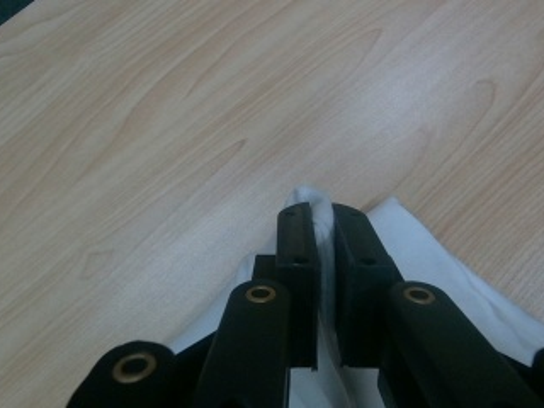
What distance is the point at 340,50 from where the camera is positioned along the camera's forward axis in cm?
20.5

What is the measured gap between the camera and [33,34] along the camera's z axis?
0.834ft

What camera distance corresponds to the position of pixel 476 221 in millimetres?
167

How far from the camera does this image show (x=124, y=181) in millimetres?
208

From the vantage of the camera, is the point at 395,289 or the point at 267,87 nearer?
the point at 395,289

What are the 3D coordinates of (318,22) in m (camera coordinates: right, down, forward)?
(0.027, -0.105, 0.213)

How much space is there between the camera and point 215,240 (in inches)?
7.43

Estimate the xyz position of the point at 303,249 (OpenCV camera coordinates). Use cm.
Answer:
(0.7, 1.0, 8.3)

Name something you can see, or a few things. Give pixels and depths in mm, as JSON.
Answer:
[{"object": "cloth", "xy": [432, 255], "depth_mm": 150}]

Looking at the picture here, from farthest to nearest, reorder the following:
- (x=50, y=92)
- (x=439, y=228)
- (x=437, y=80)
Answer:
(x=50, y=92) → (x=437, y=80) → (x=439, y=228)

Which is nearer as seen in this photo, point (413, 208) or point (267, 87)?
point (413, 208)

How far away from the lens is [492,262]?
16.0 cm

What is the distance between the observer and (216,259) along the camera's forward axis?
0.610ft

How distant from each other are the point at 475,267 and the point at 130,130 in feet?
0.64

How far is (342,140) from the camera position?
191 millimetres

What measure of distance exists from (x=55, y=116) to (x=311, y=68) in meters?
0.16

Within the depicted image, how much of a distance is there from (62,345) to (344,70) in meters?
0.21

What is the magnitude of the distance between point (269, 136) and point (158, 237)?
79 millimetres
